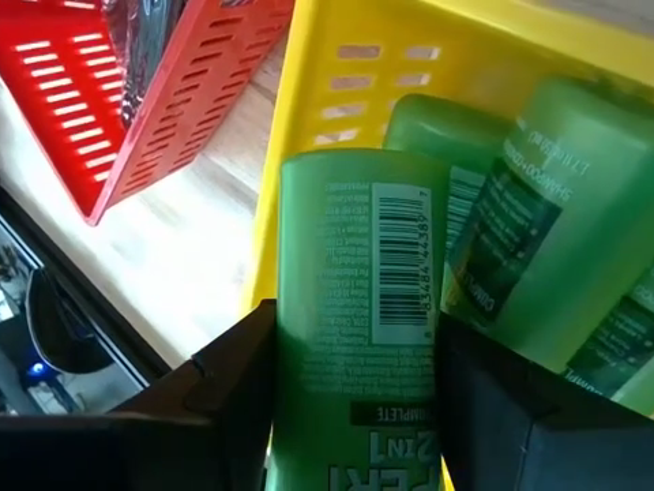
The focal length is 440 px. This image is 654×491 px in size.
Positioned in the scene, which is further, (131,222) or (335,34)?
(131,222)

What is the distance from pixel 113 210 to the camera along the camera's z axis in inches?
12.25

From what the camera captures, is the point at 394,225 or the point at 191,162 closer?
the point at 394,225

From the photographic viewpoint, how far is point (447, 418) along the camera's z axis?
84mm

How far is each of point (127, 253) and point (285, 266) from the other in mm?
275

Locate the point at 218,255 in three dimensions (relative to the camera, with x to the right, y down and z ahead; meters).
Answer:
(-0.060, 0.006, 0.244)

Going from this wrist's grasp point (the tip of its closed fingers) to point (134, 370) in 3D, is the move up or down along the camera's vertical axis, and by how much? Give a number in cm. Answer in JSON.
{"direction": "down", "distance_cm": 8.3}

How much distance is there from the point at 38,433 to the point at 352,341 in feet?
0.18

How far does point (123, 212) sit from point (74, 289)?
5.99 inches

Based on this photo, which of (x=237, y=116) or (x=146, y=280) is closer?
(x=237, y=116)

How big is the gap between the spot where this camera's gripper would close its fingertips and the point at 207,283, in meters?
0.17

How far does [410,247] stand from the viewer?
83 millimetres

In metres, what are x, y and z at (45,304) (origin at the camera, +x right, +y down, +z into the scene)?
(-0.259, 0.055, 0.397)

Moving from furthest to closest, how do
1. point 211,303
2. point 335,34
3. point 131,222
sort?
point 131,222 → point 211,303 → point 335,34

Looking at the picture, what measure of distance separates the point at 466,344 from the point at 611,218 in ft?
0.10

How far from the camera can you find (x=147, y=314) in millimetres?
341

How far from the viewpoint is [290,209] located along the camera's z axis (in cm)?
8.7

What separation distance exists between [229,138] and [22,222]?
1.276 feet

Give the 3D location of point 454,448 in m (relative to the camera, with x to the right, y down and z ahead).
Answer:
(0.023, 0.037, 0.081)

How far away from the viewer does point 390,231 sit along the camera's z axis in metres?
0.08

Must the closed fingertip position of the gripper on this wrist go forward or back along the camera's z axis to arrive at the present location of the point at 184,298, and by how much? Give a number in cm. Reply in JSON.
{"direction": "forward", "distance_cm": 17.8}

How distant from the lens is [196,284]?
27.0 cm

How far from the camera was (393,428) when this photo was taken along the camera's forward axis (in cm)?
7.9

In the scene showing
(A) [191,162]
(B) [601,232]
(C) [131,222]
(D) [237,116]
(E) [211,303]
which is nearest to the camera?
(B) [601,232]

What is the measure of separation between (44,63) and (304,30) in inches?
8.47

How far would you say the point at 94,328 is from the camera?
38.7 centimetres

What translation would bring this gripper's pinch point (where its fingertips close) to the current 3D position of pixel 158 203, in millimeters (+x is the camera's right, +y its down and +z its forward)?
(-110, -46, 156)
